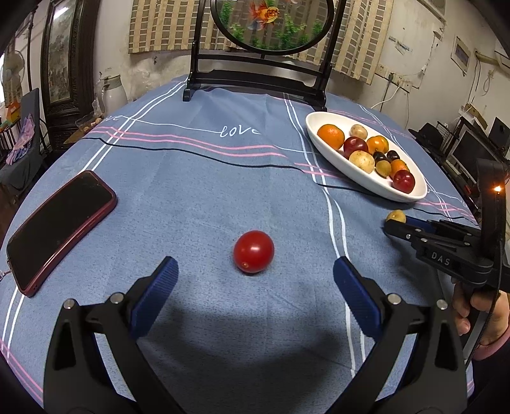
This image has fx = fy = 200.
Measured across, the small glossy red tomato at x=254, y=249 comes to 1.1 in.
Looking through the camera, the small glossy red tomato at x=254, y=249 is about 5.2 in away.
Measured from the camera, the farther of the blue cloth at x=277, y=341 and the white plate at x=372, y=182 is the white plate.
